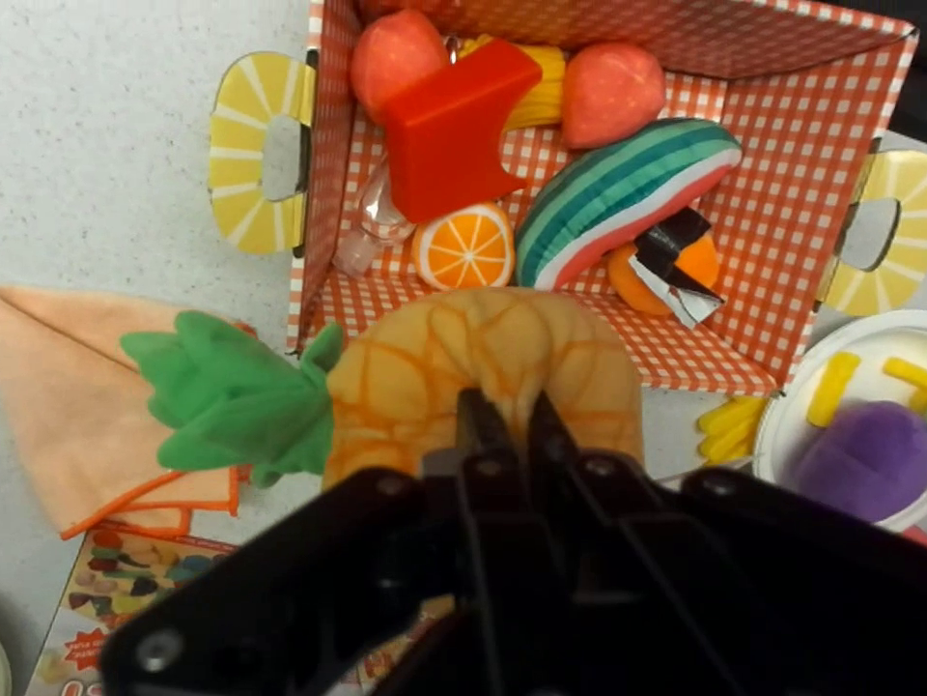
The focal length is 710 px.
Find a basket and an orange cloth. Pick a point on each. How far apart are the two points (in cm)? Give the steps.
Basket: pixel (786, 69), depth ≈ 35.9 cm
Orange cloth: pixel (74, 390), depth ≈ 38.9 cm
Gap across the image ≈ 40.7 cm
Depth gap = 38.9 - 35.9 = 3.0 cm
Straight-line distance = √(gap across the image² + depth gap²) = √(40.7² + 3.0²) = 40.8 cm
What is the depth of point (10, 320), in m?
0.376
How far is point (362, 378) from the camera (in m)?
0.176
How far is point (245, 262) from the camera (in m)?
0.403
